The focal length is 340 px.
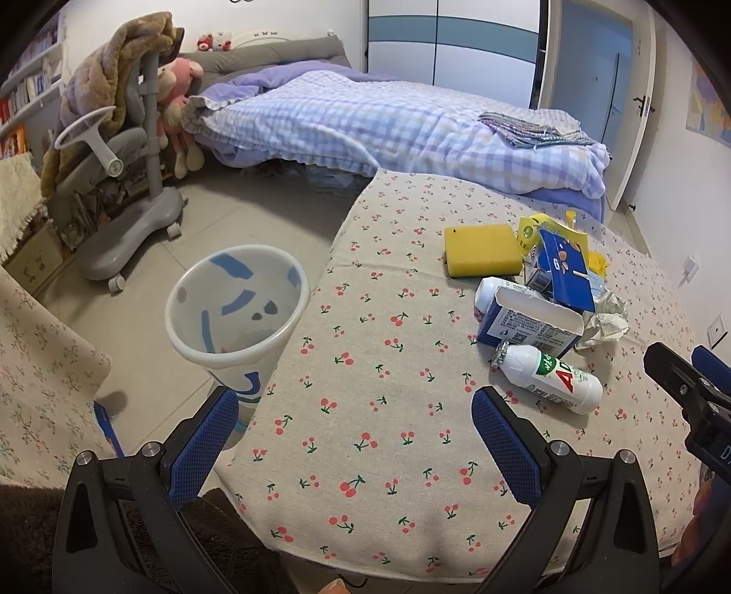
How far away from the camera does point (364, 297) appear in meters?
0.292

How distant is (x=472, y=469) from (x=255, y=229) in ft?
3.169

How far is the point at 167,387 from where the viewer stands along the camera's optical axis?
53.6cm

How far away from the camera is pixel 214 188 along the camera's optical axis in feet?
3.918

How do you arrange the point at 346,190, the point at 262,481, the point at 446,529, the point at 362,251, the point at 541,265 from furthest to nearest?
the point at 346,190 > the point at 362,251 > the point at 541,265 > the point at 262,481 > the point at 446,529

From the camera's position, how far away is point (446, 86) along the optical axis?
1790 millimetres

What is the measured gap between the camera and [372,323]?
0.872ft

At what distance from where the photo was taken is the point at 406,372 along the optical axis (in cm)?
23.1

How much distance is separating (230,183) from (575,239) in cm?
142.5

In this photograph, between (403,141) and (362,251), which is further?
(403,141)

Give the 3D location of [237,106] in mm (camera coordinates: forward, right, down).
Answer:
(874, -498, -848)

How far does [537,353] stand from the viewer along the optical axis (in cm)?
19.8

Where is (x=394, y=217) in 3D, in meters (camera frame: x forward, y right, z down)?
(0.400, 0.056, -0.136)

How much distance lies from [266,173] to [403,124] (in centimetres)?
88.8

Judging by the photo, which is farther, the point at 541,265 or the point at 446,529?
the point at 541,265

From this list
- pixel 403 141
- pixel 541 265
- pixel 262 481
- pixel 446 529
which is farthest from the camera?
pixel 403 141

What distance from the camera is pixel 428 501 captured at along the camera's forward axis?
160mm

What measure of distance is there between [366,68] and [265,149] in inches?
86.48

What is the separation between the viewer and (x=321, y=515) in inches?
6.12

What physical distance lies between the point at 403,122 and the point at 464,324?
54.7 centimetres

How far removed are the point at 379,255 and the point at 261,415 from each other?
22.5 centimetres

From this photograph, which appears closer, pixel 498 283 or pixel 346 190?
pixel 498 283

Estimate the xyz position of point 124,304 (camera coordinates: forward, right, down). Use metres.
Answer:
(0.699, -0.773, -0.017)
